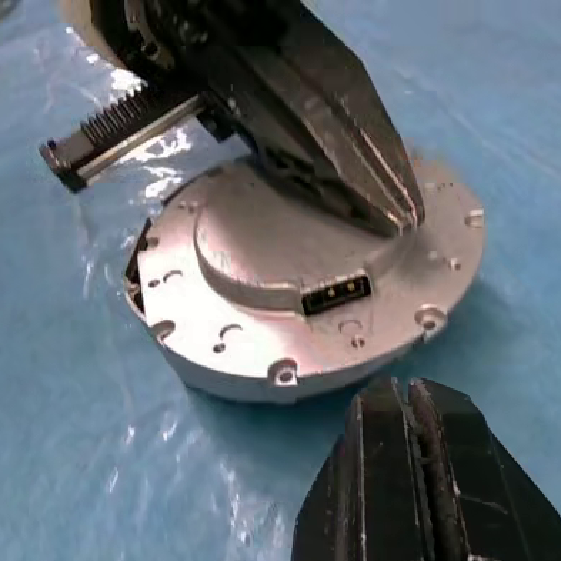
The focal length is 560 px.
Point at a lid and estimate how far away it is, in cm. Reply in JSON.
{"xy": [304, 293], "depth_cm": 13.4}
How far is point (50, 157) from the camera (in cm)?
14.4
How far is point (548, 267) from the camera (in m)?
0.172
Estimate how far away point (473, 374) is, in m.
0.153
